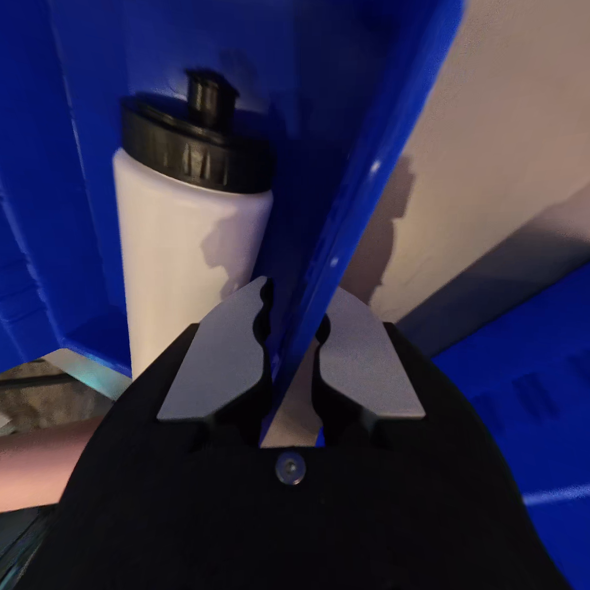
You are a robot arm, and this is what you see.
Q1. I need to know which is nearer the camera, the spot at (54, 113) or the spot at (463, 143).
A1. spot at (463, 143)

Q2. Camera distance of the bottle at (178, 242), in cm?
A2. 11.0

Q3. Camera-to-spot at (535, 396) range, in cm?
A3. 11.0

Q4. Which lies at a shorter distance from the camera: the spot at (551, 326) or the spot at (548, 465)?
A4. spot at (548, 465)

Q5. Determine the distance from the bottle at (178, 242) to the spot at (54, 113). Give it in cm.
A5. 14.4

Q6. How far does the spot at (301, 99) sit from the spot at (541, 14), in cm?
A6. 9.8

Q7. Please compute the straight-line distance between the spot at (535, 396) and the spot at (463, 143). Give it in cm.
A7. 12.3

